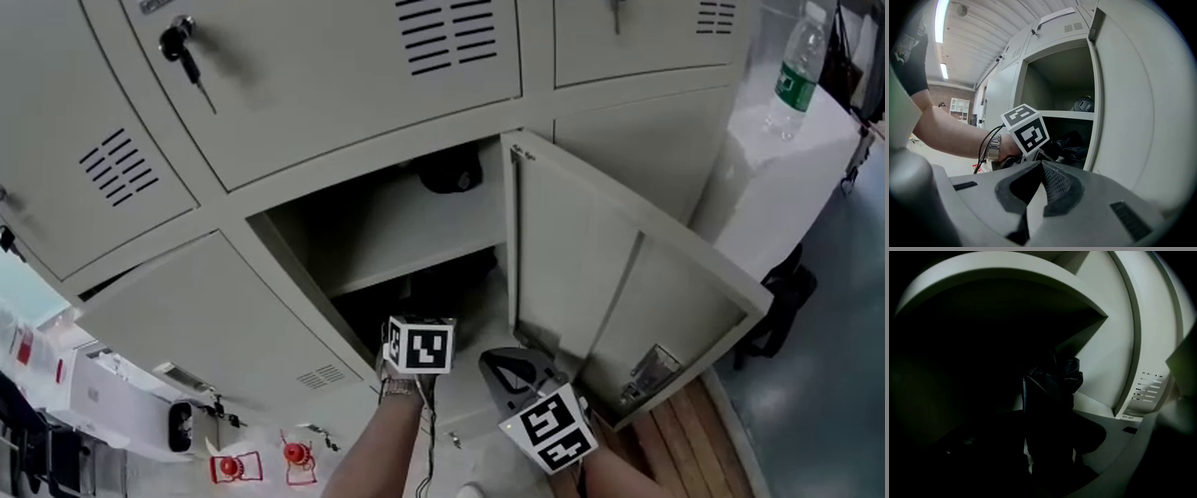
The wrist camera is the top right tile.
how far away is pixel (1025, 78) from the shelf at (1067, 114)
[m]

0.237 metres

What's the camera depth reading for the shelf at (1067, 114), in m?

0.197 metres

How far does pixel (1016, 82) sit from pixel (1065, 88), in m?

0.396 metres

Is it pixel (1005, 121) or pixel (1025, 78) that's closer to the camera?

pixel (1005, 121)

